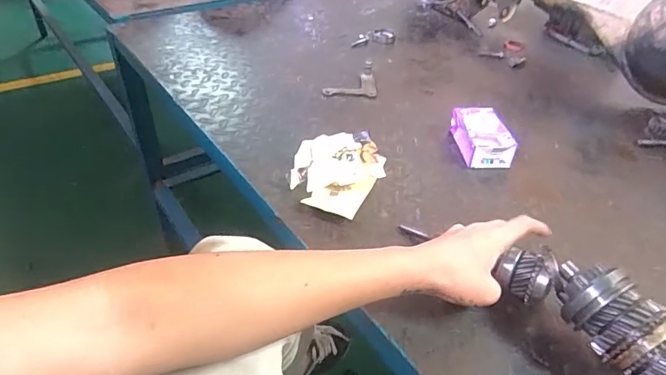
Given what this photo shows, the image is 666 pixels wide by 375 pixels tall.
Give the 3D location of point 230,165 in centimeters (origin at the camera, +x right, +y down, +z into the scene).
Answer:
(-14.0, -3.0, 62.4)

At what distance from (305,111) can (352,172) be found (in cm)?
19.9

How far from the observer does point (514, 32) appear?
1096mm

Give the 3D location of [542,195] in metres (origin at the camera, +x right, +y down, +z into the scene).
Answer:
(0.280, 0.010, 0.619)

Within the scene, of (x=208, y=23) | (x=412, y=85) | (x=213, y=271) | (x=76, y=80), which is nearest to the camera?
(x=213, y=271)

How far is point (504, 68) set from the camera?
915 mm

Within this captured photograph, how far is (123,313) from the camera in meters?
0.295

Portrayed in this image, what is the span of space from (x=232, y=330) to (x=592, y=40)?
0.972 metres

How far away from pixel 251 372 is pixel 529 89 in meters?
0.727

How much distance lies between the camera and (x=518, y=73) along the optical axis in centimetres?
90.0

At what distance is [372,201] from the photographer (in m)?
0.595

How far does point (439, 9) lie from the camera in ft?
3.732

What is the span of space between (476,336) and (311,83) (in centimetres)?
53.2

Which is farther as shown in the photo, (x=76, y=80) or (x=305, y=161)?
(x=76, y=80)

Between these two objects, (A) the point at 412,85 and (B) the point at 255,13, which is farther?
(B) the point at 255,13

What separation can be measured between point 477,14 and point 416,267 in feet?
2.925

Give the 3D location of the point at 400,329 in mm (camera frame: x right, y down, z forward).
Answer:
(64, 137, 443)

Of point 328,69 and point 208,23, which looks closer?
point 328,69

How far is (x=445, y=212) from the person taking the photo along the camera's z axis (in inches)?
22.86

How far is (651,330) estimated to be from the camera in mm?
374

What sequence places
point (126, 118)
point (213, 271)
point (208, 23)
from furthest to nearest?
point (126, 118) → point (208, 23) → point (213, 271)

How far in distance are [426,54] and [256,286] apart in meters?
0.738

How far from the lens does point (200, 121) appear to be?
0.712 m
